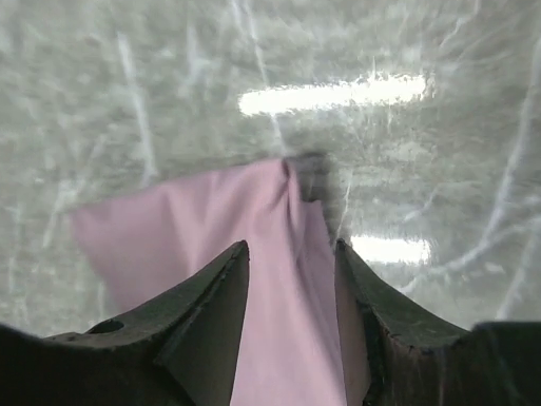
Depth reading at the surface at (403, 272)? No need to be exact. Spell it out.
Twenty-three centimetres

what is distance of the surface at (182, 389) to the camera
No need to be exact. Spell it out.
Seven centimetres

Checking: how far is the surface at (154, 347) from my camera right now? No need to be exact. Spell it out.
Six centimetres

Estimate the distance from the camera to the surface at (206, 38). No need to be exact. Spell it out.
Twenty-six centimetres

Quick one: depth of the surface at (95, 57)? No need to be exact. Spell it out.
Thirty-two centimetres

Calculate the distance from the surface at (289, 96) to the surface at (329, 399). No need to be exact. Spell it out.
Nineteen centimetres

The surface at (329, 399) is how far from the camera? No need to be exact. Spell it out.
Twenty-five centimetres

